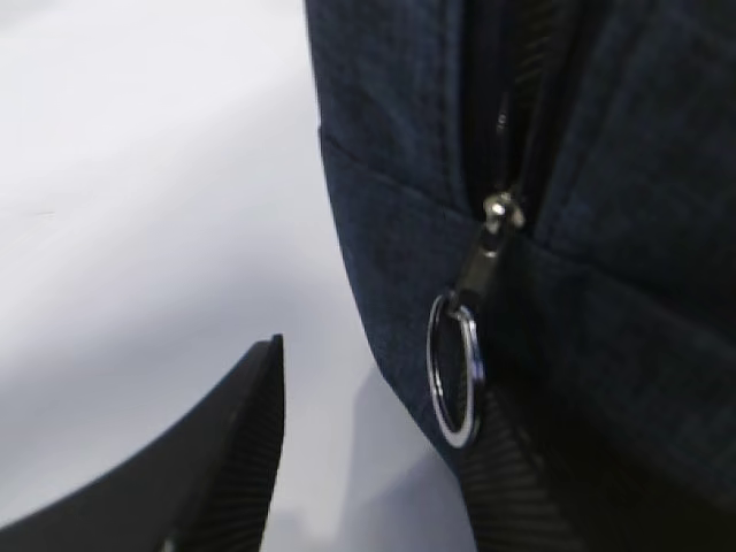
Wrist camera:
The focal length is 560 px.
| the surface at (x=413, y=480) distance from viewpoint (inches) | 6.1 |
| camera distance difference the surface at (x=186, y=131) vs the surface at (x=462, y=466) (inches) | 7.4 |
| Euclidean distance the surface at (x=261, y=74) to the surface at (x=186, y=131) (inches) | 2.4 |
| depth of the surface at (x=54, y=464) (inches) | 6.9 |
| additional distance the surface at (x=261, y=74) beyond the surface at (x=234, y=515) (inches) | 9.8 |
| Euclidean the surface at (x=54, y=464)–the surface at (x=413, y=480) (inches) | 4.3 |
